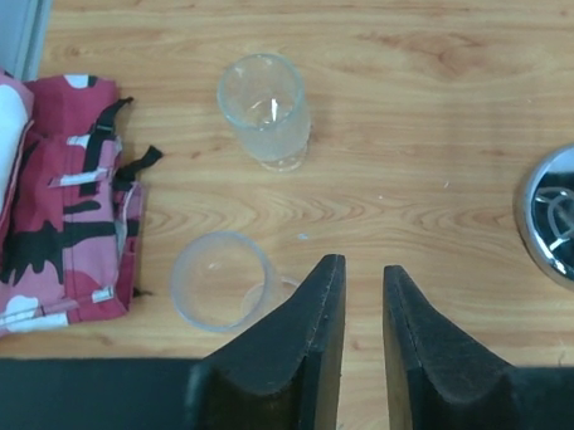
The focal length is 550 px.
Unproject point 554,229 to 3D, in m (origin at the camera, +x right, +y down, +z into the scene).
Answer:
(0.240, 0.013, 0.459)

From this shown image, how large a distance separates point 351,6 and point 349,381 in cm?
38.3

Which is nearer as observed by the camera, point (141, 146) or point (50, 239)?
point (50, 239)

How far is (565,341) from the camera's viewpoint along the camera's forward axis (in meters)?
0.454

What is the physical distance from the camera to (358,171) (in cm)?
52.4

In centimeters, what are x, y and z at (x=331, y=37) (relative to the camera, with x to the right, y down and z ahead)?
(4.8, -18.8, 56.8)

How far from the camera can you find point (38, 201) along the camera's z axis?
0.515 metres

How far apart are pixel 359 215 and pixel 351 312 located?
9.1 centimetres

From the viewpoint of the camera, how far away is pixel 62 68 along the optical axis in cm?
60.2

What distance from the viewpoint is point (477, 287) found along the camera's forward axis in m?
0.478

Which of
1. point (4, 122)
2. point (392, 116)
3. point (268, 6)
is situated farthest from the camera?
point (268, 6)

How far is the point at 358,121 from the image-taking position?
0.538m

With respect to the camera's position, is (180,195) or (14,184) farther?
(180,195)

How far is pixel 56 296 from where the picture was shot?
1.576ft

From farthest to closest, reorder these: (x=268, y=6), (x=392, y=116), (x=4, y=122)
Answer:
1. (x=268, y=6)
2. (x=392, y=116)
3. (x=4, y=122)

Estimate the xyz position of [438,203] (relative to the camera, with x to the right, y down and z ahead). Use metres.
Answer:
(0.145, -0.011, 0.504)

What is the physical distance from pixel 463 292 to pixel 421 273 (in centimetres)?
4.2

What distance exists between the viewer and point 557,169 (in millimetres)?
475

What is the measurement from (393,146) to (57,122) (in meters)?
0.325

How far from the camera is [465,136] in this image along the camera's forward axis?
1.698 ft

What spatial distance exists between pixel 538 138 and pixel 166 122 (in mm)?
371

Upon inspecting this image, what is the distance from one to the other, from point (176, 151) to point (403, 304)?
0.475 meters

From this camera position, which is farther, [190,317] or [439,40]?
[439,40]
